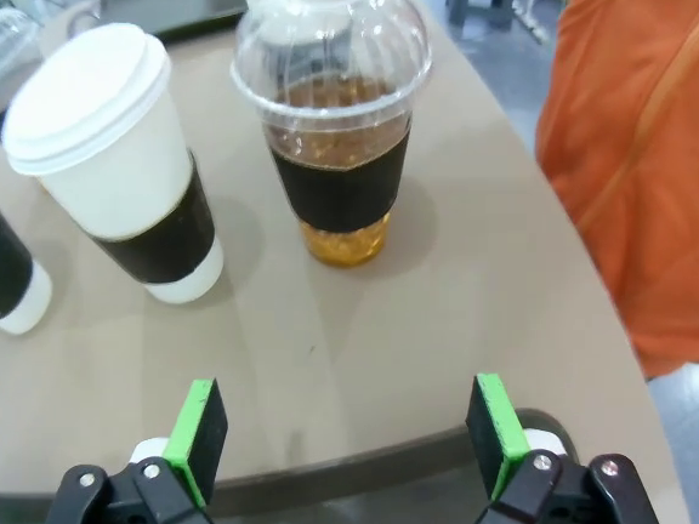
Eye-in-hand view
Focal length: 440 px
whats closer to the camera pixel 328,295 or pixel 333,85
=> pixel 333,85
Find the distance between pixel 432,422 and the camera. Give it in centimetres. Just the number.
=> 23.8
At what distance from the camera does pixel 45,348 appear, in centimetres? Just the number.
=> 27.0
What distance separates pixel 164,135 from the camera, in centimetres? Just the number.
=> 18.4
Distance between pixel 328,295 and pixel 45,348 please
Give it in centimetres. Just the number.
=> 21.9
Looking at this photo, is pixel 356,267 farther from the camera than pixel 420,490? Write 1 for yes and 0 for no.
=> 1
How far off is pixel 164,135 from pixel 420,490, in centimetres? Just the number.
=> 22.3
